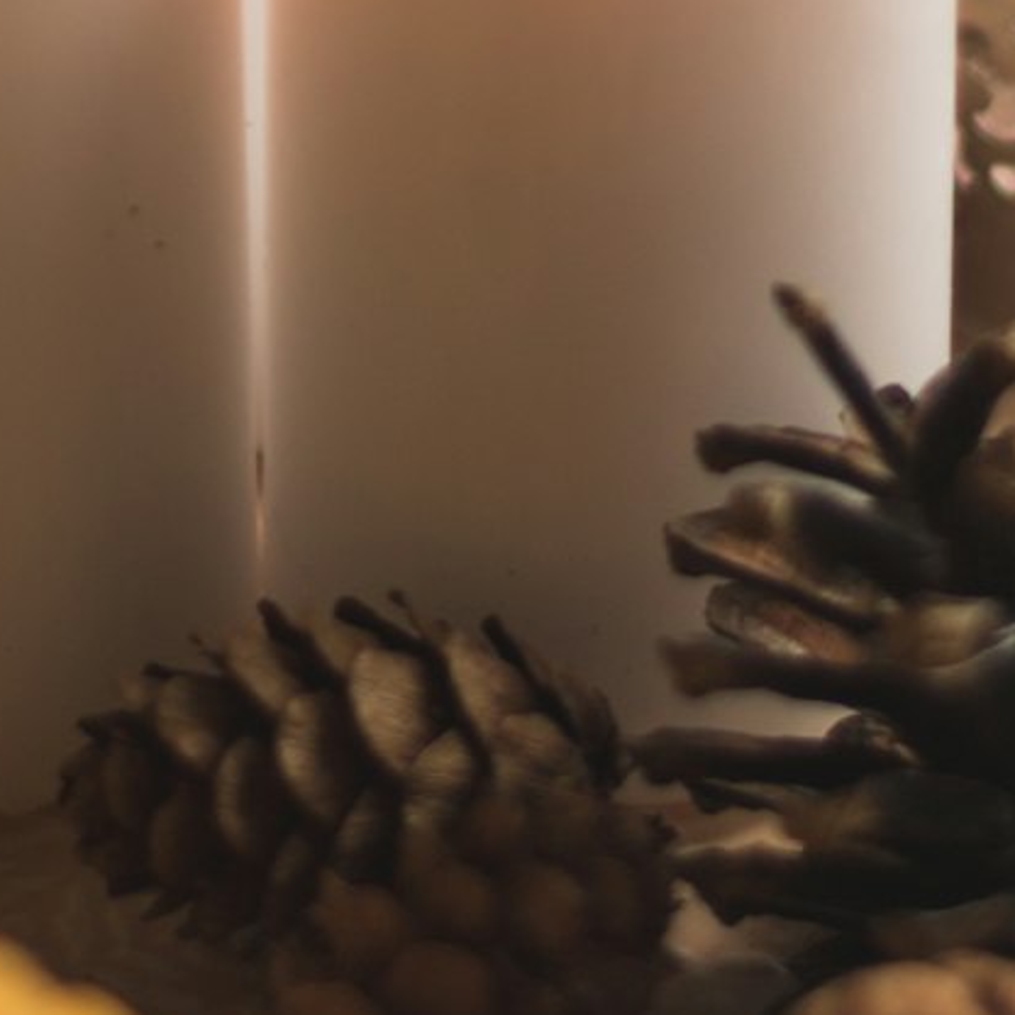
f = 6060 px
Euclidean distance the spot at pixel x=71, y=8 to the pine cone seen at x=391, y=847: 2.9 inches.
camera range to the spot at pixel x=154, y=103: 20.0 inches.
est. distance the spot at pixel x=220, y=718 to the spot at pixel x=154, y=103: 2.0 inches.
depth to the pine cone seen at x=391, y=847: 19.0 inches.
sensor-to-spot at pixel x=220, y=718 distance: 19.3 inches.
